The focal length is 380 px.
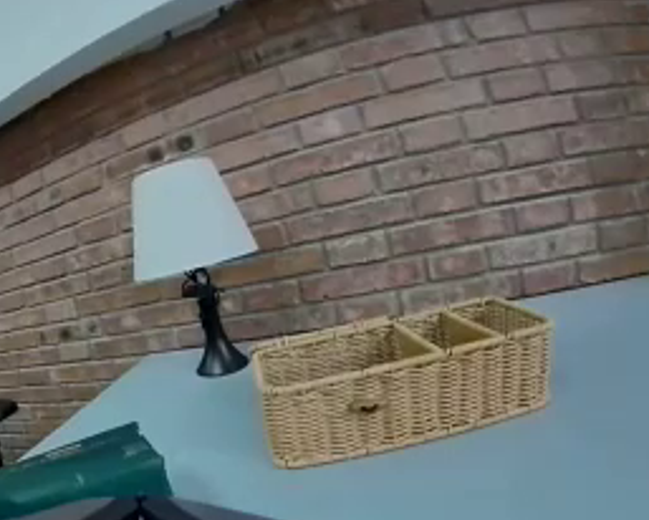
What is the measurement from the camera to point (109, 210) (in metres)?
0.780

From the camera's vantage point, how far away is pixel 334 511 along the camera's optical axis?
0.289 metres

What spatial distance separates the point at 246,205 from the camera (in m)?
0.774

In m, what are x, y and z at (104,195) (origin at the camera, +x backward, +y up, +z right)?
(-0.778, 0.166, -0.480)

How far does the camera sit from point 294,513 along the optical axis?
0.945 feet

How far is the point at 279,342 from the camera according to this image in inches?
18.15

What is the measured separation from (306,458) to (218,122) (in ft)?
2.135

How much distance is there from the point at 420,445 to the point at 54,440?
1.580ft

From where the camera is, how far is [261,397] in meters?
0.345

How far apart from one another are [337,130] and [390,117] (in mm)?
99

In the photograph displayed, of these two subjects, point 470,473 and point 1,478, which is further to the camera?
point 470,473

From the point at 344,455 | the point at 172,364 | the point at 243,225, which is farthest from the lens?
the point at 172,364

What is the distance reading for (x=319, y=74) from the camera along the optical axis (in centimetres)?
74.8

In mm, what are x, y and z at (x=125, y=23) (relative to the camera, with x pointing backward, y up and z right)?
(-613, 463, -322)

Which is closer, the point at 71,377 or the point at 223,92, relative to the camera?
the point at 223,92

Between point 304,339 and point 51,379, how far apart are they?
82.9 cm

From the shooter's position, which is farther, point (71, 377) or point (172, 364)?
point (71, 377)

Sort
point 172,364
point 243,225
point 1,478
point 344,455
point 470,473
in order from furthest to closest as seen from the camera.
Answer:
point 172,364 > point 243,225 > point 344,455 > point 470,473 > point 1,478

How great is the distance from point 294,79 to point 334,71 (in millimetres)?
76

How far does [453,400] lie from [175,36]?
2.674ft

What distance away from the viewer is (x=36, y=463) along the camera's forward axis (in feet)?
0.739

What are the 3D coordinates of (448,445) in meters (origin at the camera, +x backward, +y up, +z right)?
(-0.368, -0.169, 0.129)

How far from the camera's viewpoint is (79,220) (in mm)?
785
